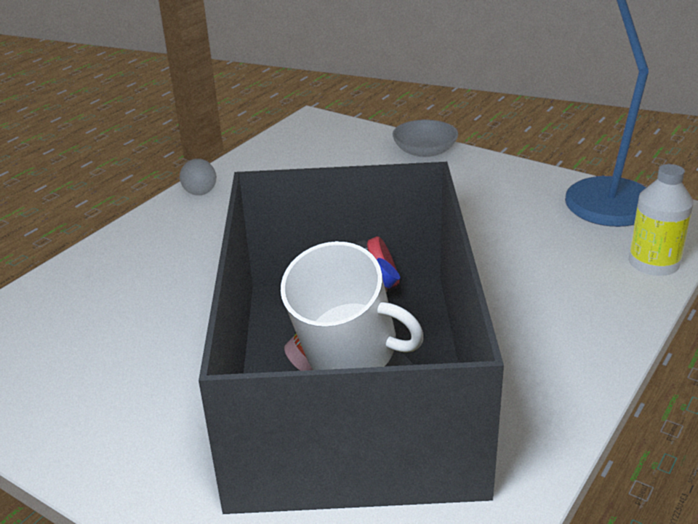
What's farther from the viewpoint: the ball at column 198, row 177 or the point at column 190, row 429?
ball at column 198, row 177
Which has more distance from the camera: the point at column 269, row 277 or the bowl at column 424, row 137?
bowl at column 424, row 137
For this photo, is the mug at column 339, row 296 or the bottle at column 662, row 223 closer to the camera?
mug
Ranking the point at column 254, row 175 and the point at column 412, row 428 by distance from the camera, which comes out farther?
point at column 254, row 175
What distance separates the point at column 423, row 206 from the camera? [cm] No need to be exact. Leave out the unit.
107
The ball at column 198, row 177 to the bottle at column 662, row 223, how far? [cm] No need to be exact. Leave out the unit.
67
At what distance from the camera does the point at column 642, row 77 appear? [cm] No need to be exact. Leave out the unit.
110
